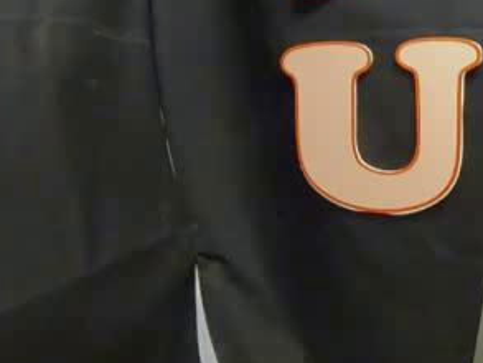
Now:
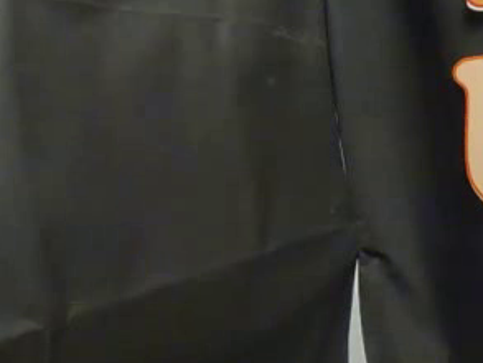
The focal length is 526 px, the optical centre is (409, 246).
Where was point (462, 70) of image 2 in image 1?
[290, 59]
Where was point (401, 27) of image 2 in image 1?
[227, 19]
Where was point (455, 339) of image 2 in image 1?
[307, 336]
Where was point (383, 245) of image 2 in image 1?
[220, 247]
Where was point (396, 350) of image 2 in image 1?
[249, 354]
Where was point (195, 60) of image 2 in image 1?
[12, 66]
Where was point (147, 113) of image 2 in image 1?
out of view
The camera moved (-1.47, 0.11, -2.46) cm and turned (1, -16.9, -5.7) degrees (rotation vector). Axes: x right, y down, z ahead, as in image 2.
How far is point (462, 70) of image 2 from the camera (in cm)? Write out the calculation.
Same point in image 1: (290, 59)
Lens distortion: too large to triangulate
Depth ~ 87.7 cm
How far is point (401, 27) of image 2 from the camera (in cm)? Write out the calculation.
Same point in image 1: (227, 19)
Lens distortion: too large to triangulate
Depth ~ 93.6 cm
